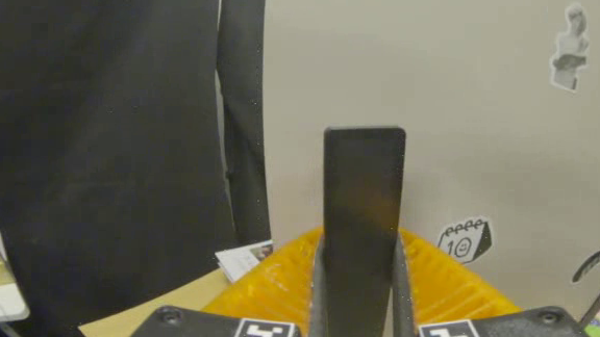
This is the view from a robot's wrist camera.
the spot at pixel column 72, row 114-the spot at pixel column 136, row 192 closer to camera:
the spot at pixel column 72, row 114
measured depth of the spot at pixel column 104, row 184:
876 mm
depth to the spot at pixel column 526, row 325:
65 mm
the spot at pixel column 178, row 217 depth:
1078 mm
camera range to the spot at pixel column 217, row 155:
1145 mm
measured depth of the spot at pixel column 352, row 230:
135 mm
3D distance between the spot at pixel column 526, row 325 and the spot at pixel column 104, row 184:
1021 mm
